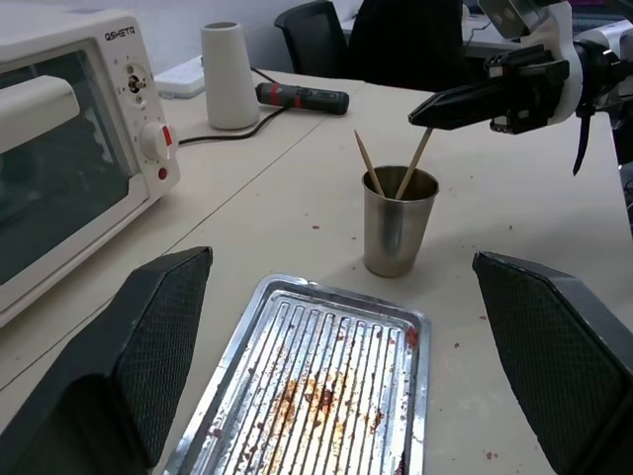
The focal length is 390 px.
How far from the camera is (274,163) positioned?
20.10 inches

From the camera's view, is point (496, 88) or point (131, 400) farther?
point (496, 88)

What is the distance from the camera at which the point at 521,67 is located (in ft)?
0.904

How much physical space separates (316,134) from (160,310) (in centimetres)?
54.0

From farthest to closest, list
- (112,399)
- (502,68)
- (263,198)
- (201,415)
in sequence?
(263,198) → (502,68) → (201,415) → (112,399)

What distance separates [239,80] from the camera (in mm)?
576

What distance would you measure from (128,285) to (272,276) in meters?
0.262

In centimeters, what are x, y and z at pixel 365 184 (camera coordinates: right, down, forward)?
(4.2, -4.7, 32.4)

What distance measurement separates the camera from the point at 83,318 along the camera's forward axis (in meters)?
0.308

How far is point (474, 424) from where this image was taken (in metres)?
0.233

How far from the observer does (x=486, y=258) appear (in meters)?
0.099

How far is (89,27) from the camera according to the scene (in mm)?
288

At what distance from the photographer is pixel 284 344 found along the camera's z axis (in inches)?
10.98

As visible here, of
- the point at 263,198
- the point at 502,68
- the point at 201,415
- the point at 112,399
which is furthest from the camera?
the point at 263,198

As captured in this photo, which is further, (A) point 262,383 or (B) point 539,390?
(A) point 262,383

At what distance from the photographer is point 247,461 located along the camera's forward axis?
22.0 centimetres

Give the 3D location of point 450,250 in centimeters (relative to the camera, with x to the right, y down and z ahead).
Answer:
(12.7, 1.0, 36.2)

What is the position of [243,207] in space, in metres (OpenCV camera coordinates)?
(-0.078, -0.037, 0.430)

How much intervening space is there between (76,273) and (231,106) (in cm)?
35.1

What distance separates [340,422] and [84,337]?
20.7 centimetres

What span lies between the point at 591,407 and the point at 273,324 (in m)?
0.248

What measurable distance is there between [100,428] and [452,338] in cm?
26.3

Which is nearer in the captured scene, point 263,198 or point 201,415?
point 201,415
